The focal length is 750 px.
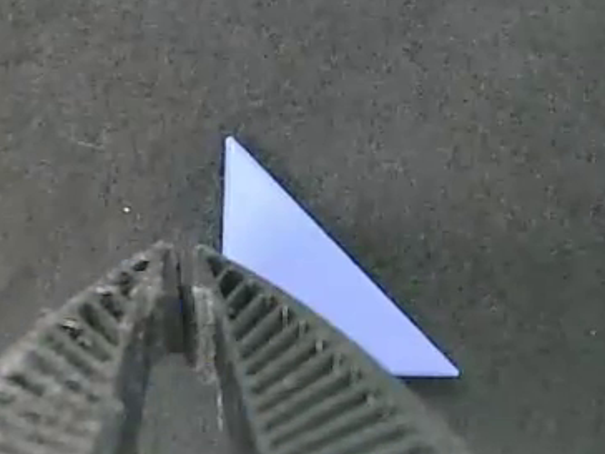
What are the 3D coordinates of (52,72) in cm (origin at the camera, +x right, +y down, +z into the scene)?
(-5.4, -3.3, 15.7)

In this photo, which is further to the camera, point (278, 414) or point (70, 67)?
point (70, 67)

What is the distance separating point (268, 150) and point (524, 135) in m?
0.06

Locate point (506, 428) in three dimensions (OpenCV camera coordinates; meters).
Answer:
(0.042, 0.042, 0.166)

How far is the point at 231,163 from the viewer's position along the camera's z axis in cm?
15.6

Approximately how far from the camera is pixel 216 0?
0.538 feet

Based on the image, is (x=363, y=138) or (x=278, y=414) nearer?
(x=278, y=414)

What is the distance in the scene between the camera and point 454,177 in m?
0.17

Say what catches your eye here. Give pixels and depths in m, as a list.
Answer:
- pale violet triangle (301,270): 0.154 m

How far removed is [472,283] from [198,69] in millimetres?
75

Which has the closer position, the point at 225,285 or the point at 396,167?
the point at 225,285

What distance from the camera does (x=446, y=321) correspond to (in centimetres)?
16.6

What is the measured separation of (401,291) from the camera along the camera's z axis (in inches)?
6.51

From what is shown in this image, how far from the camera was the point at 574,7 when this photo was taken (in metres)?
0.18

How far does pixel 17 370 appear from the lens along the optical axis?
0.10 m

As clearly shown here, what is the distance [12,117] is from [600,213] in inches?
5.12

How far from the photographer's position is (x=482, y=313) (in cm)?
16.8

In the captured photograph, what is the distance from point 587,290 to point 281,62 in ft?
0.27
